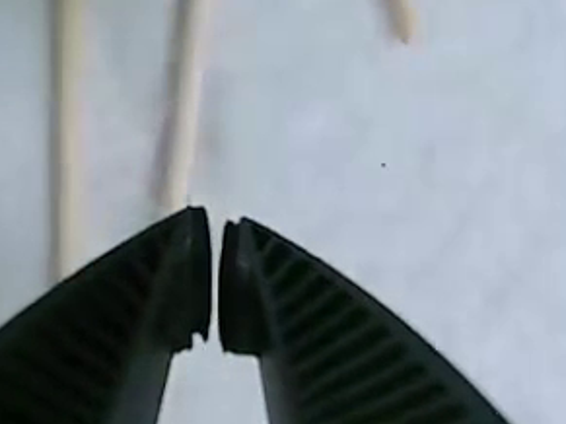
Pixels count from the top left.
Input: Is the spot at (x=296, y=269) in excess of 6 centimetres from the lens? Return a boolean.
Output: True
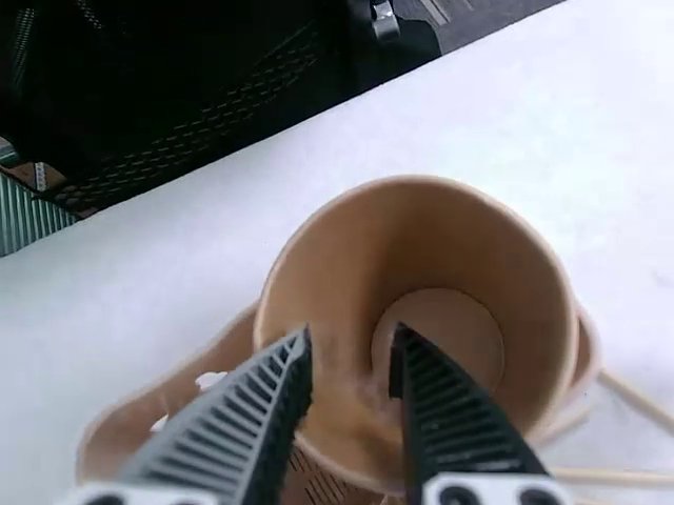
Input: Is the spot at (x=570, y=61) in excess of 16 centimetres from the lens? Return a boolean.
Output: True
